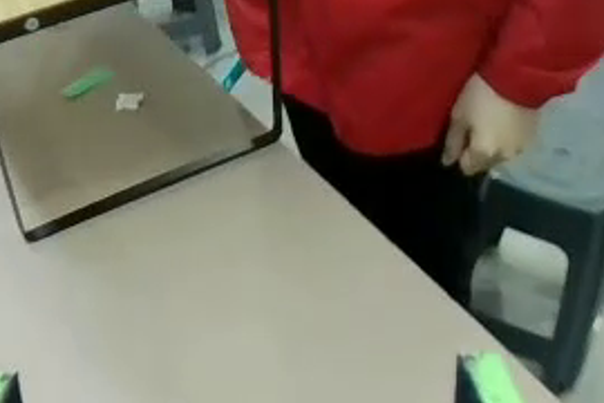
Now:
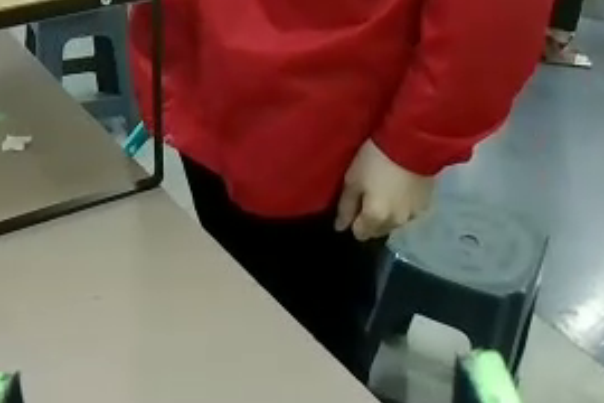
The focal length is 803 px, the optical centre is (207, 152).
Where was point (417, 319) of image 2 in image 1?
[508, 231]
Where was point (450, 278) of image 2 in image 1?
[543, 194]
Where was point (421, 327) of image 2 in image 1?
[513, 240]
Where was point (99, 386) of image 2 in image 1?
[248, 356]
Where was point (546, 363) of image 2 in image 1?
out of view
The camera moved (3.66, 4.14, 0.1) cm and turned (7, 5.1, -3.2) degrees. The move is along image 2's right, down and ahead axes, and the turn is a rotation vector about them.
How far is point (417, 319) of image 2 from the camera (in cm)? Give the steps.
Same point in image 1: (508, 231)
Lens distortion: too large to triangulate
Depth by eye: about 140.9 cm
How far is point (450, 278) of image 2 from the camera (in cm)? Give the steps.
Same point in image 1: (543, 194)
Lens distortion: too large to triangulate
Depth by eye: about 120.2 cm
